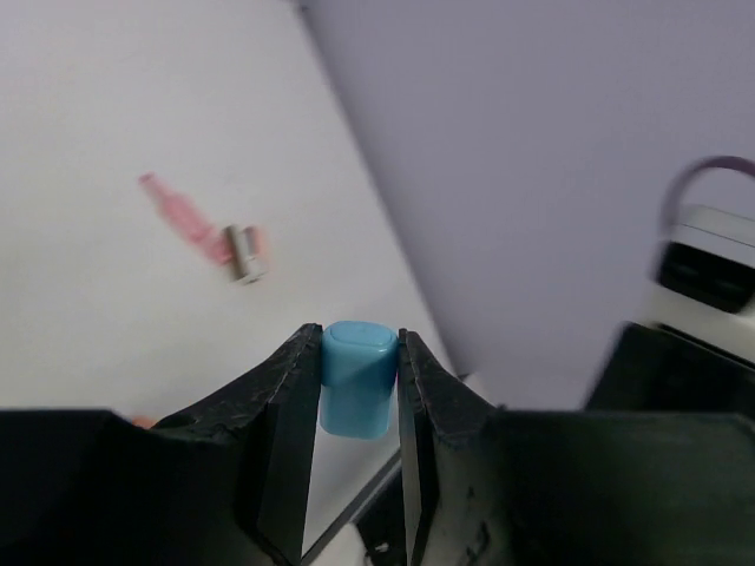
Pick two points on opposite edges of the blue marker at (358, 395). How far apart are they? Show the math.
Physical size ≈ 3.8 cm
Opposite edges: (357, 436), (360, 322)
Size in the image = √((360 − 357)² + (436 − 322)²) = 114 px
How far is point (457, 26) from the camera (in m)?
0.686
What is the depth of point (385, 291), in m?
0.708
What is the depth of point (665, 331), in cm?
22.4
